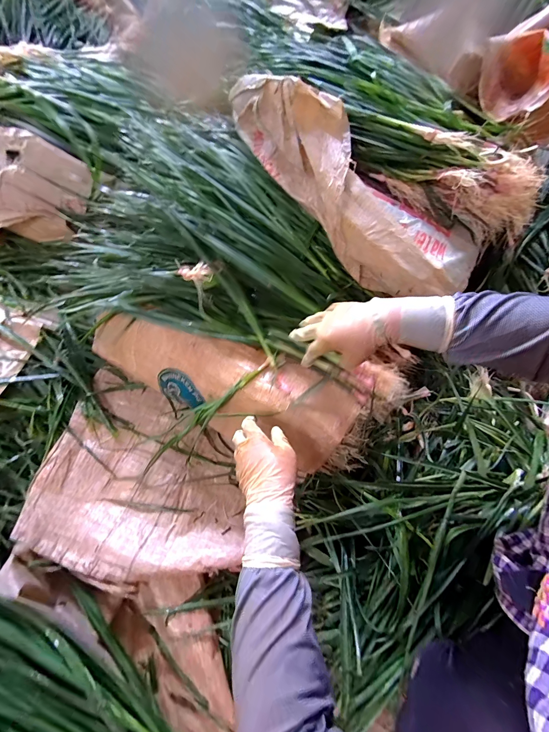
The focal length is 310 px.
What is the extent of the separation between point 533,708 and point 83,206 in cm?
95.2

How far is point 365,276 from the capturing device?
1.694ft

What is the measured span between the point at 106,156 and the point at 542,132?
0.889 metres

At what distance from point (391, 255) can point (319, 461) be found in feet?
1.085

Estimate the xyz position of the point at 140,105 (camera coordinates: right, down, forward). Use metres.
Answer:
(-0.309, -0.601, 0.712)

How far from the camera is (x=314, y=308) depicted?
0.495 metres

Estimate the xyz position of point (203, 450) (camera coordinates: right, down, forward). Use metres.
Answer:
(-0.147, 0.174, 0.635)

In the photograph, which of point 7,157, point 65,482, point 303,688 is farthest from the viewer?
point 7,157

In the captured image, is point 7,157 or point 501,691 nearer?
point 501,691

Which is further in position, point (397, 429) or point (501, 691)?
point (397, 429)

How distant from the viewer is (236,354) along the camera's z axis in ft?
1.649

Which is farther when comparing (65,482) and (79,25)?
(79,25)

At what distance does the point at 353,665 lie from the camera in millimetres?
389

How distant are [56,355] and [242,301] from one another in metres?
0.471

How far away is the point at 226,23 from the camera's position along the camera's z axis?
103.5 centimetres

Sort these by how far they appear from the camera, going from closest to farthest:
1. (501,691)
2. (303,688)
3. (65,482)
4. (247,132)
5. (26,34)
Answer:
(501,691), (303,688), (247,132), (65,482), (26,34)

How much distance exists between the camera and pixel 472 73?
21.56 inches

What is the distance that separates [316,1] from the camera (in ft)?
3.660

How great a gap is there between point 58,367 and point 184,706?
0.648m

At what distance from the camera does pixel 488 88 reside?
0.573 metres

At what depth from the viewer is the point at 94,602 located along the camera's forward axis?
527 mm

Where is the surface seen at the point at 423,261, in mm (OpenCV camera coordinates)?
(224, -157, 464)

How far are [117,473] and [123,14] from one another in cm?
171.1
